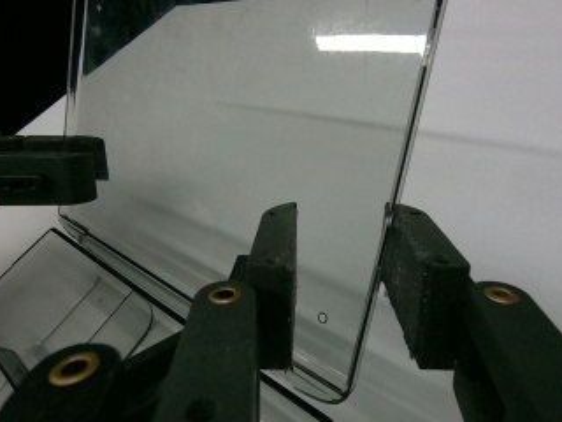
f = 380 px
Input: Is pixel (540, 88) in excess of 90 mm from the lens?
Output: Yes
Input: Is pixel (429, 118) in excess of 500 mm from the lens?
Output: No
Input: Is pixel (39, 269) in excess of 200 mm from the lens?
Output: Yes
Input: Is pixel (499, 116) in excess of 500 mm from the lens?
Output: No
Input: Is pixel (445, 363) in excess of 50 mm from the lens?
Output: Yes
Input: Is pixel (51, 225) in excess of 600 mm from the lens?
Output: No
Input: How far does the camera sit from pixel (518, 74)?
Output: Around 219 mm
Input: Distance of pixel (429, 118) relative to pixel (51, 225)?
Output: Around 279 mm
